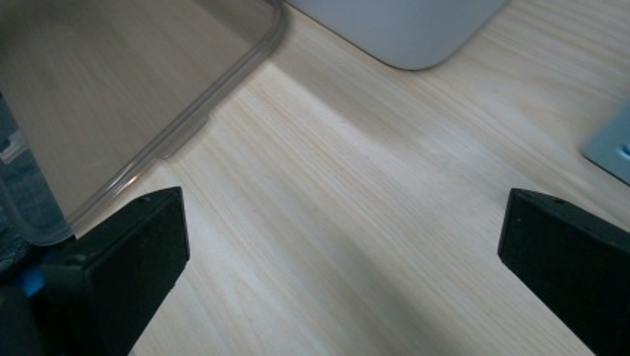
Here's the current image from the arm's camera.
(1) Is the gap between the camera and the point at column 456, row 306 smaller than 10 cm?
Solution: Nope.
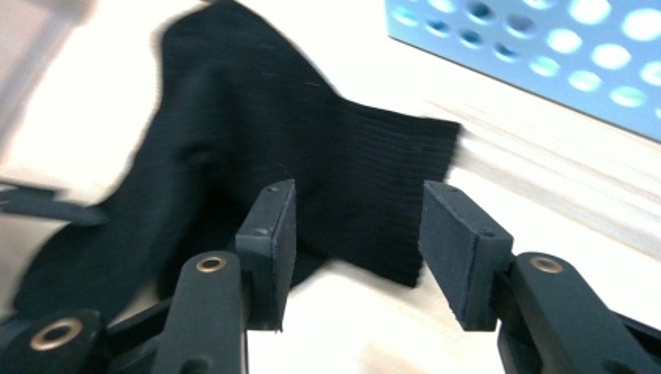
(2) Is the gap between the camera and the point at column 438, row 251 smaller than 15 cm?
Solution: Yep.
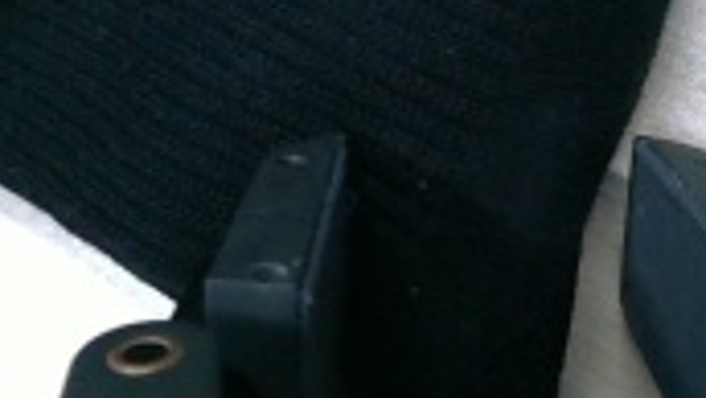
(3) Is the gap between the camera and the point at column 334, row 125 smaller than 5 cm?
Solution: Nope.
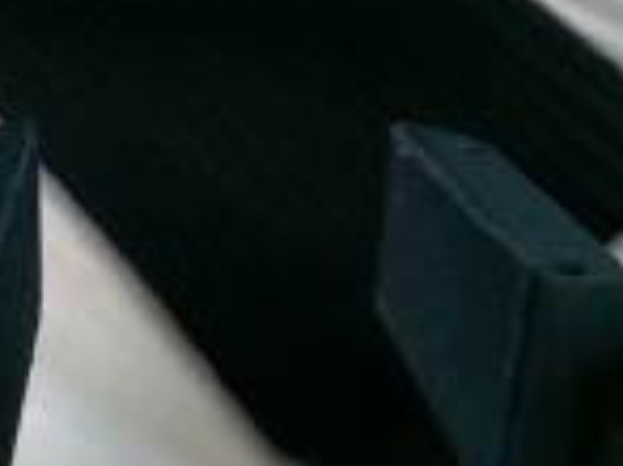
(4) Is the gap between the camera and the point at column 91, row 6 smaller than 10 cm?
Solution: Nope.
